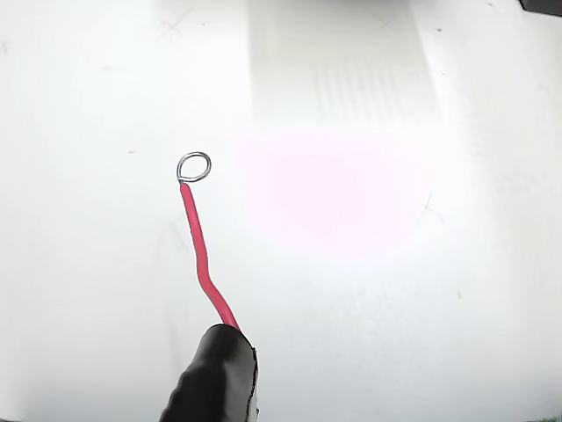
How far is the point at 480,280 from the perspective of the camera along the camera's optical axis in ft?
0.83

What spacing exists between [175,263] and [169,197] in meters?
0.03

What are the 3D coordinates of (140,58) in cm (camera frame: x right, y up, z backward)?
(-8.3, 8.2, -30.3)

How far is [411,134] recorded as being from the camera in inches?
11.27

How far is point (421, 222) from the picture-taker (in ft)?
0.87

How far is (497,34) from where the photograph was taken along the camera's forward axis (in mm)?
325

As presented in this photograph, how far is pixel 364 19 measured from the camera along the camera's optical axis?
318 mm

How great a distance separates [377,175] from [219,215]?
0.240 ft

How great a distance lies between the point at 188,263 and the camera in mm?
250

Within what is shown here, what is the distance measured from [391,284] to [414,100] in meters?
0.10

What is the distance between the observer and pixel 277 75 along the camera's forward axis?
0.30 m

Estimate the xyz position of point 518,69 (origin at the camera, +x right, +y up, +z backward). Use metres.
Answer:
(0.125, 0.081, -0.313)

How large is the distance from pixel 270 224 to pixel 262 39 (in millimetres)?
110

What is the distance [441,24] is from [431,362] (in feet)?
0.64

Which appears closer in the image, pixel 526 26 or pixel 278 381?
pixel 278 381

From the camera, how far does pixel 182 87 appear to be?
0.29m

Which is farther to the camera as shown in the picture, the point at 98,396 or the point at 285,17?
the point at 285,17

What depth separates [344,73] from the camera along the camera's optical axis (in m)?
0.30

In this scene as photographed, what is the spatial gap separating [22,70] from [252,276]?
0.18 meters

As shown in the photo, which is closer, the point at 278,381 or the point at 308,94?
the point at 278,381

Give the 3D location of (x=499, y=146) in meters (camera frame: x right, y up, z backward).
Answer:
(0.101, 0.034, -0.287)
